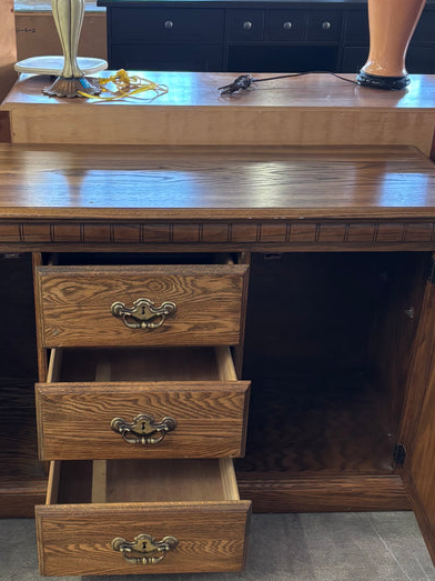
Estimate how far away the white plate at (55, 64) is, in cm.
163.2
